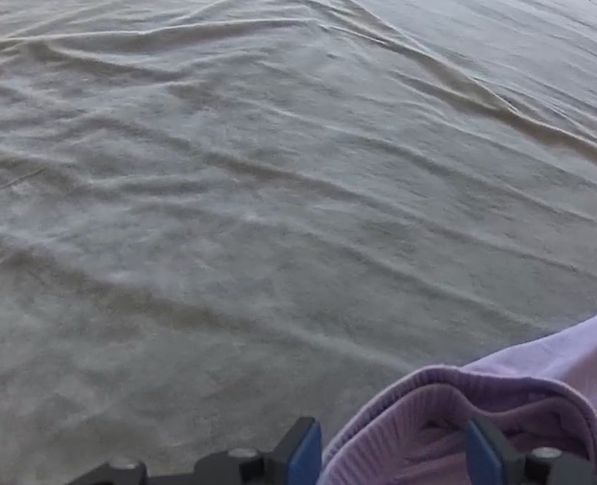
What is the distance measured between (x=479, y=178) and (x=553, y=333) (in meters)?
0.133

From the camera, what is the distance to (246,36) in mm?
448

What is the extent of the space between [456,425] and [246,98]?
10.60 inches

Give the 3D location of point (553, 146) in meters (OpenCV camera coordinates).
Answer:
(0.212, -0.086, 0.424)

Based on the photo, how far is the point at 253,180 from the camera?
1.022ft

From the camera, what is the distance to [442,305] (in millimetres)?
269

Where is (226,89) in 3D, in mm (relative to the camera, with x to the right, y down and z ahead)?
(-53, -109, 379)

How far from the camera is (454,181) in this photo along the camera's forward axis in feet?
1.165

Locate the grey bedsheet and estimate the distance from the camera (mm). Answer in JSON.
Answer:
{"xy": [252, 114], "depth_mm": 364}

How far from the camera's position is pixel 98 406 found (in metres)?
0.191

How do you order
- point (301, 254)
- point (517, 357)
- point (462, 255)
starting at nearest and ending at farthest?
1. point (517, 357)
2. point (301, 254)
3. point (462, 255)

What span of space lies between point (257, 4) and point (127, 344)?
40.3 cm

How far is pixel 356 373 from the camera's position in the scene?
0.227 meters

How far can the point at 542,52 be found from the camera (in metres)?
0.610

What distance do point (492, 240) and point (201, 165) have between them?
18.0cm

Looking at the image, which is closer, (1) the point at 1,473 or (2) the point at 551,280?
(1) the point at 1,473

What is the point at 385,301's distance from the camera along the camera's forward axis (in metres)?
0.263

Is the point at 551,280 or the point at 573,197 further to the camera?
the point at 573,197
